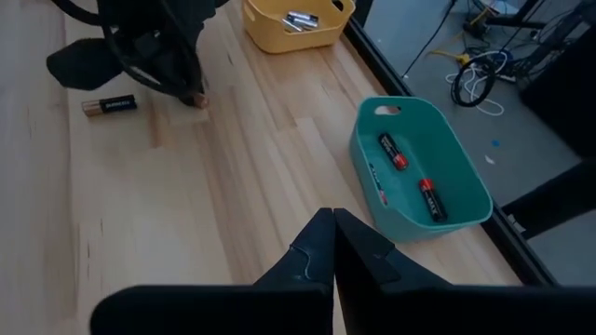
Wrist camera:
Which one is more in the foreground, pixel (166, 226) or pixel (484, 53)? Pixel (166, 226)
Estimate how far pixel (345, 124) lies from pixel (494, 159) in the physical scene. Approx. 1647 millimetres
Tell me which of pixel (510, 289) and pixel (494, 159) sits nearer to the lens. Pixel (510, 289)
Pixel (345, 124) or pixel (517, 172): which one is nearer the camera? Pixel (345, 124)
Estimate the real-world distance between pixel (166, 226) and pixel (510, 289). Approx. 274 millimetres
